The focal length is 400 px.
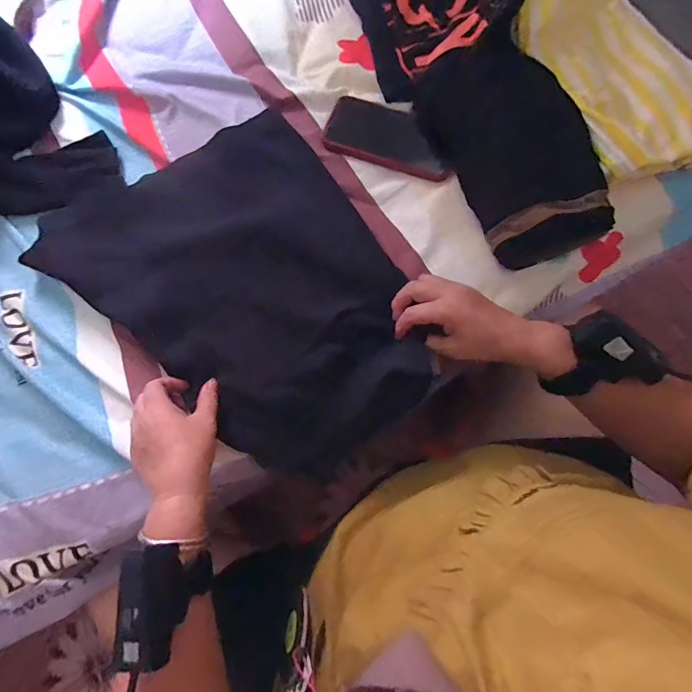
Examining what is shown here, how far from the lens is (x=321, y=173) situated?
1.528ft

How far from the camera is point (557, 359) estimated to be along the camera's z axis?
1.208 feet

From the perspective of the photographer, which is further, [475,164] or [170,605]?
[475,164]

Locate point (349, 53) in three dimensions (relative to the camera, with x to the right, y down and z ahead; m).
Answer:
(0.004, -0.385, 0.496)

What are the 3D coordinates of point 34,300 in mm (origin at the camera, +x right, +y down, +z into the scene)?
(-352, -53, 433)

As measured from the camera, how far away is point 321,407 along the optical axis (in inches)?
16.51

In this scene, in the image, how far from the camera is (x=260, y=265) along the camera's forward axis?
1.517 feet

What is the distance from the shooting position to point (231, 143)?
475mm

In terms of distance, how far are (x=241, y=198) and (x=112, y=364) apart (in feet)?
0.79

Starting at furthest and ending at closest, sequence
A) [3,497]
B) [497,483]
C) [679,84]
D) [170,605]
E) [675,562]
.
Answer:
[679,84]
[3,497]
[497,483]
[170,605]
[675,562]

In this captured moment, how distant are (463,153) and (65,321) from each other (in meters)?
0.50

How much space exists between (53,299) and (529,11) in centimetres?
62.8

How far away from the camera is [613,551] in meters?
0.23

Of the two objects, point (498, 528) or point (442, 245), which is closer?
point (498, 528)

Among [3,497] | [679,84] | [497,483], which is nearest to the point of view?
[497,483]

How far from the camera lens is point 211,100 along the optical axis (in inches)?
19.14

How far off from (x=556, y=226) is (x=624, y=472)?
0.29m

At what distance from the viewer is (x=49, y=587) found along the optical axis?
38.2 cm

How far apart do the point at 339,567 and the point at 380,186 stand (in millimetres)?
401

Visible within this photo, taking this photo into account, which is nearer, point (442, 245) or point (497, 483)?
point (497, 483)

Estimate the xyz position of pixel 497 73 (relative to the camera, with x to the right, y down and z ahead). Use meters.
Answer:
(0.175, -0.319, 0.450)

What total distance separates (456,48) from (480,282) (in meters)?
0.28

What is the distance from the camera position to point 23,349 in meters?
0.42
